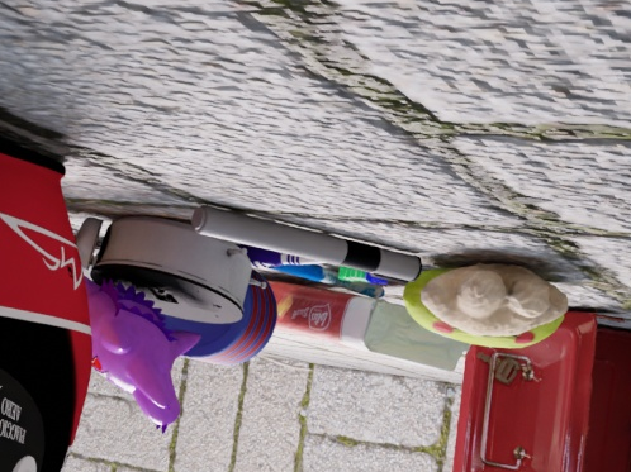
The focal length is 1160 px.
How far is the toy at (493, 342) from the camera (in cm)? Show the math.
Edges: (404, 285), (545, 339)
True span ≈ 8.4 cm
Apparent span = sqrt((545 - 404)^2 + (339 - 285)^2) = 151 px
Depth = focal length * true span / apparent span = 1160 * 8.4 / 151 = 64.5 cm
